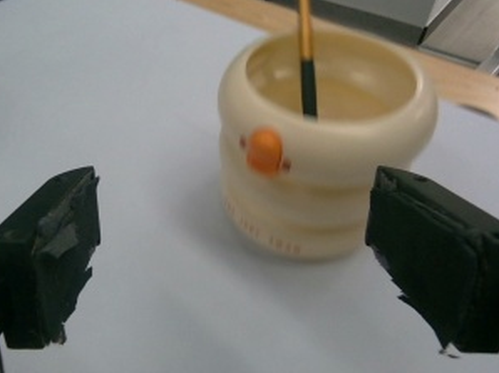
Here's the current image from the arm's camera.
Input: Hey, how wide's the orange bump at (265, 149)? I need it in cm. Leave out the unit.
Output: 1.6
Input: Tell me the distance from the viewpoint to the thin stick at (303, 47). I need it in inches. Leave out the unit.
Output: 7.7
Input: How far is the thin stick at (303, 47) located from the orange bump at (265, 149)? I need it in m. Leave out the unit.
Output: 0.077
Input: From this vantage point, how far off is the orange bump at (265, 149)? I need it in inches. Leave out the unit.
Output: 6.1
